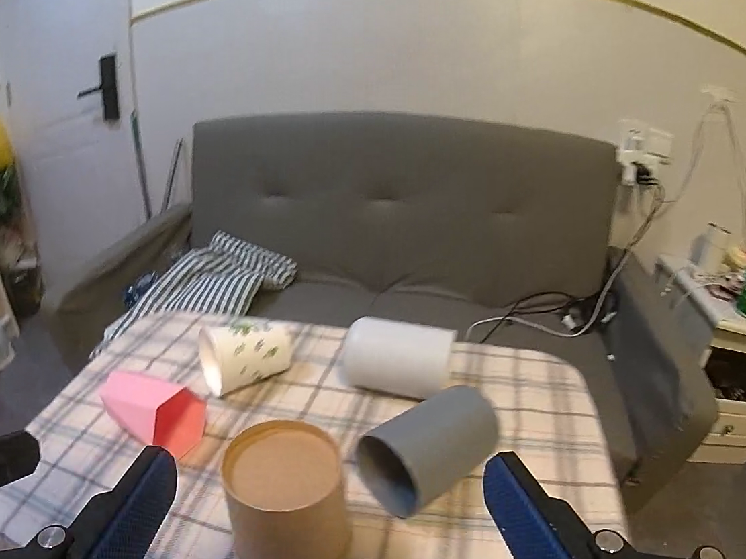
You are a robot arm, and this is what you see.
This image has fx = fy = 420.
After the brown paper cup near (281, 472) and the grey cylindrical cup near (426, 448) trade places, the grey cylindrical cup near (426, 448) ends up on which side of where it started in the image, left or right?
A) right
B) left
B
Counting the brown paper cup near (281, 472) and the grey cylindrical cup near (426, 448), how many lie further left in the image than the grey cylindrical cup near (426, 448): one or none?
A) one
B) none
A
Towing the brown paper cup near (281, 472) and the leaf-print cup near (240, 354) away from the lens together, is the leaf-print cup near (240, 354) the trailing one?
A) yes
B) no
B
